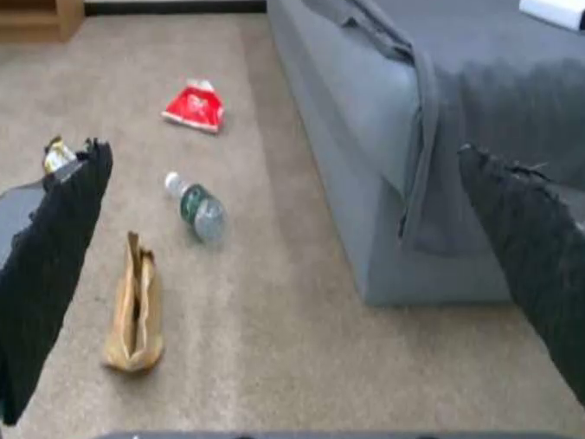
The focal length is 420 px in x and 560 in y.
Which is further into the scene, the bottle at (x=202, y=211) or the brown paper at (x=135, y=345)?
The bottle.
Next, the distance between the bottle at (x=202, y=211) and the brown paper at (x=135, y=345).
223 millimetres.
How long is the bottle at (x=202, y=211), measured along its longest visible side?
157 millimetres.
